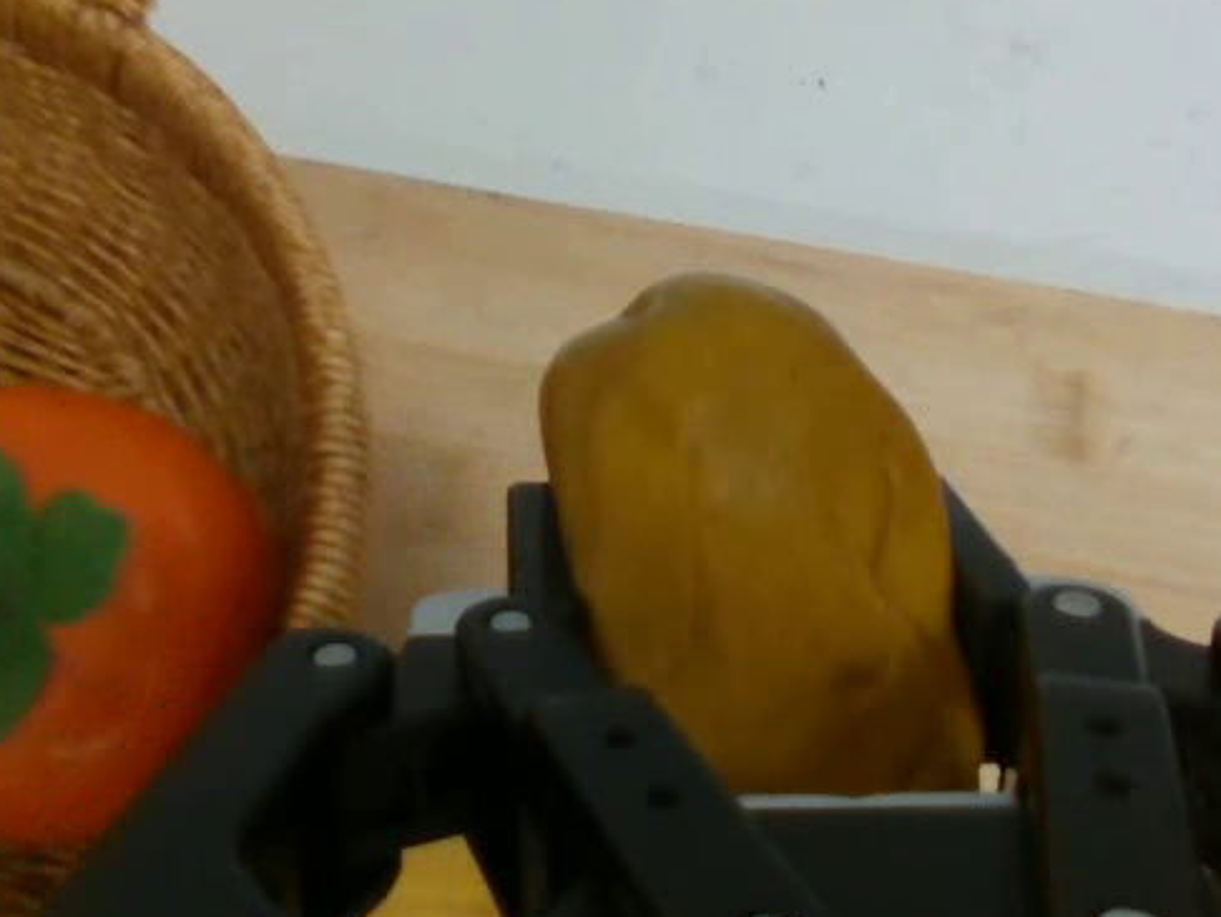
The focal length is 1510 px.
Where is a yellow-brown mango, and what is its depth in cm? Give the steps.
Location: (759, 538)
Opposite edges: (574, 573), (946, 513)
Size in pixels = √((946 − 574)² + (573 − 513)²) = 377 px
Real size ≈ 4.1 cm
Depth = focal length × real size / size in pixels = 1510 × 4.1 / 377 = 16.4 cm
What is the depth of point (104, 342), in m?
0.360
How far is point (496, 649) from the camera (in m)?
0.141
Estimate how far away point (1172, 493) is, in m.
0.353
